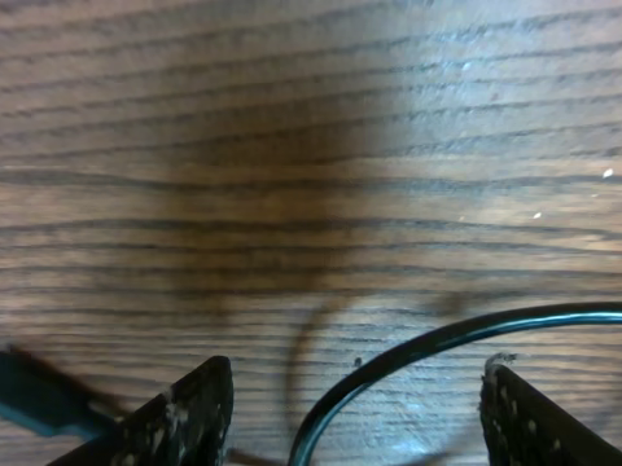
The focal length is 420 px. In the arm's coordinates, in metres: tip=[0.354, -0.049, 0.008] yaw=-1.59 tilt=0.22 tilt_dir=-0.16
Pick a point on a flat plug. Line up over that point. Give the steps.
Flat plug: at (20, 391)
Where the gripper would land: (358, 345)
Gap right in the image: about -0.084 m
Gap up in the image: about -0.009 m
Image right, in the arm's axes = (cos(yaw), sin(yaw)) = (cos(-1.59), sin(-1.59)) = (-0.019, -1.000)
Image up, in the arm's axes = (-sin(yaw), cos(yaw)) = (1.000, -0.019)
Move = gap right * image right + gap up * image up = -0.084 * (-0.019, -1.000) + (-0.009) * (1.000, -0.019) = (-0.007, 0.084) m
Target = tip + move = (0.354, -0.049) + (-0.007, 0.084) = (0.347, 0.035) m
Length of the move = sqrt((-0.007)^2 + 0.084^2) = 0.084 m
Already lined up (within 0.02 m)? 0.084 >= 0.02, so no
